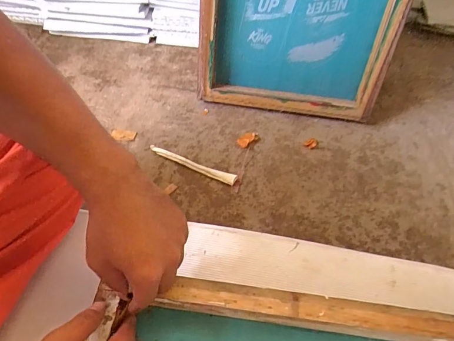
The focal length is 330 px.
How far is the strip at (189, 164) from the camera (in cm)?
60.5
